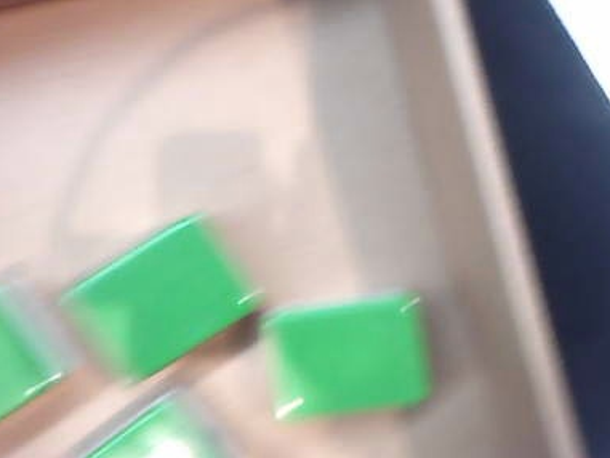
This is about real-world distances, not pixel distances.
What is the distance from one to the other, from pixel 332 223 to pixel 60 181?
81 millimetres

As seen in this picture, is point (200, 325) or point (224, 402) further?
point (224, 402)

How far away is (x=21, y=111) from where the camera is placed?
0.723ft

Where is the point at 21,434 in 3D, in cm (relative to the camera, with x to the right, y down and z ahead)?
(-8.5, 6.2, 22.4)

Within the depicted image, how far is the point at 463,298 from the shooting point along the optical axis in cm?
22.4

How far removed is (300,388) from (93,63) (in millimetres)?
112

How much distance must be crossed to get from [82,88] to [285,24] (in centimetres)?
6.3

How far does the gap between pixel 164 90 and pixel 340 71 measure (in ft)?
0.173

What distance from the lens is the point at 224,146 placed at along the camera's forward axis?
222 mm

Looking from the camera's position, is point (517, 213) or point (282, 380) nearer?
point (282, 380)

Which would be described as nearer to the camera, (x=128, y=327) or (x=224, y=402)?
(x=128, y=327)

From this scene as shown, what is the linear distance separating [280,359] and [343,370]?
18 millimetres

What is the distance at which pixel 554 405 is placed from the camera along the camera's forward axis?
175 mm

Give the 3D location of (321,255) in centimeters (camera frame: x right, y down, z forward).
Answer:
(0.5, 0.8, 22.4)

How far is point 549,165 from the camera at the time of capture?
228mm

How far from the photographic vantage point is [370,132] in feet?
0.730

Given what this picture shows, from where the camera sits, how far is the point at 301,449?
0.226 metres

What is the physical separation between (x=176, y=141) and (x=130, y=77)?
0.074 ft

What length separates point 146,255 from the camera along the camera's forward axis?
0.200m

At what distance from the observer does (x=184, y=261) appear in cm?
20.1

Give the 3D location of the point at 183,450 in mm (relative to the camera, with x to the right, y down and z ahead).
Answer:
(-34, 62, 204)
